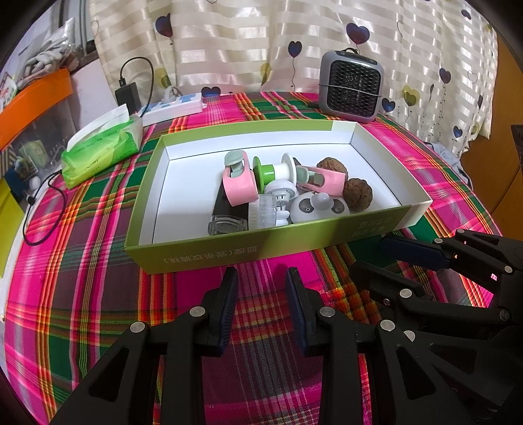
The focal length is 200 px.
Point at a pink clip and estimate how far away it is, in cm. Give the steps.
Location: (240, 188)
Endpoints: (223, 183), (253, 174)
Apparent size = √((253 − 223)² + (183 − 174)²) = 31 px
True size ≈ 1.9 cm
Depth = focal length × true size ÷ apparent size = 200 × 1.9 ÷ 31 = 12.3 cm
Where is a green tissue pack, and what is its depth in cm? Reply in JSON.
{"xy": [118, 139], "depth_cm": 20.4}
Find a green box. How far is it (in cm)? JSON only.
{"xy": [314, 139], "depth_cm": 23.0}
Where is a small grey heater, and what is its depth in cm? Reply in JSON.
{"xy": [351, 78], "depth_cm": 25.4}
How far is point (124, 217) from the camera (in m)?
0.160
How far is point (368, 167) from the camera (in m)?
0.210
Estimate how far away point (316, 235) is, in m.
0.125
